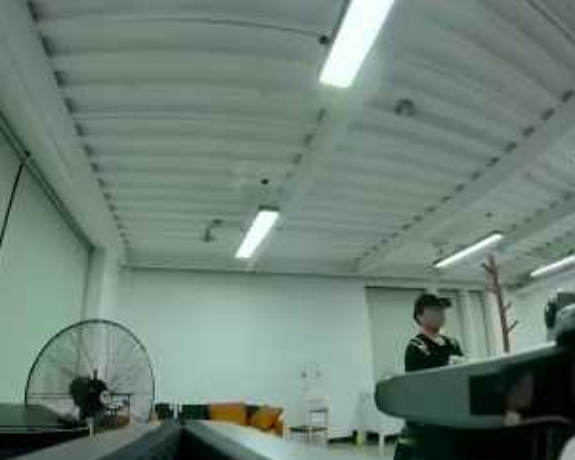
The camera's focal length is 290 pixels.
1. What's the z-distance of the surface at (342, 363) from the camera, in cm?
428.7 cm.
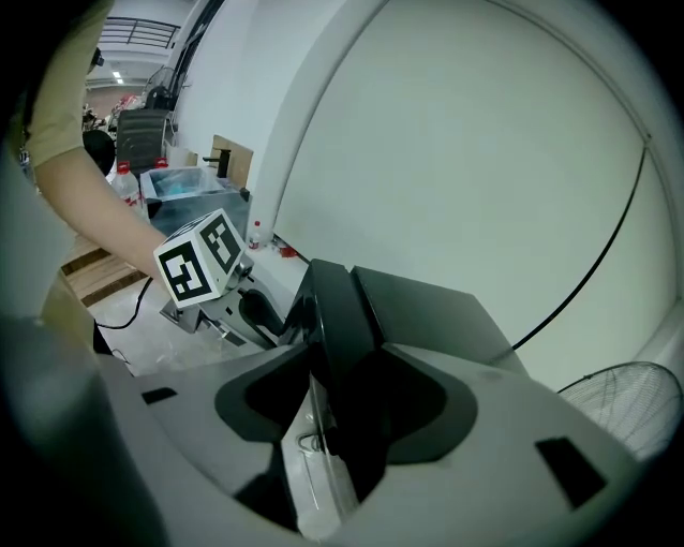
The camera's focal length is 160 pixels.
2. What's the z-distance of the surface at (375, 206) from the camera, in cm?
74.5 cm.
